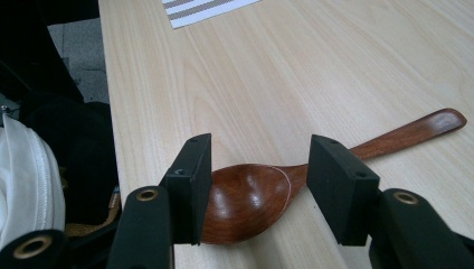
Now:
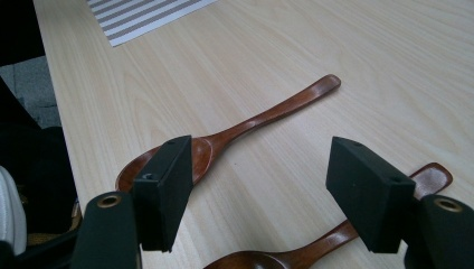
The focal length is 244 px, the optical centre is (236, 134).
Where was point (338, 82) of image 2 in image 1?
[462, 121]
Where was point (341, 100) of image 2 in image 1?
[461, 145]
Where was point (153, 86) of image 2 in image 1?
[218, 85]
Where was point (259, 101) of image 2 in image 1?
[349, 127]
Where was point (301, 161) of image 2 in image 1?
hidden
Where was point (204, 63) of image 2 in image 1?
[279, 65]
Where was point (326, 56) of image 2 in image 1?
[441, 80]
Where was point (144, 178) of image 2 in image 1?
on the gripper
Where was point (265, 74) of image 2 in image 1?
[357, 92]
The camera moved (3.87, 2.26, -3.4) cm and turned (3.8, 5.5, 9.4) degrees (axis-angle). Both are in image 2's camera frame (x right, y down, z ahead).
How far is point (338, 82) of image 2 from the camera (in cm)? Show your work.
Same point in image 1: (462, 121)
Lens distortion: small
With the camera's turn undone = (462, 121) rotated by (-3.8, -5.5, -9.4) degrees = (418, 106)
Shift in x = 418 - 338 = 80 px
Pixels from centre = 418 - 236 = 182 px
Depth = (focal length * move right - pixels from centre * move ahead) / shift = (244 * 3.87 - 182 * (-3.4)) / 80 = (944.28 - (-618.8)) / 80 = 1563.08 / 80 = 19.5 cm
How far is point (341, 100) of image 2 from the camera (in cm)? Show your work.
Same point in image 1: (461, 145)
Lens distortion: small
With the camera's turn undone = (461, 145) rotated by (-3.8, -5.5, -9.4) degrees = (421, 127)
Shift in x = 421 - 341 = 80 px
Pixels from centre = 421 - 236 = 185 px
Depth = (focal length * move right - pixels from centre * move ahead) / shift = (244 * 3.87 - 185 * (-3.4)) / 80 = (944.28 - (-629)) / 80 = 1573.28 / 80 = 19.7 cm
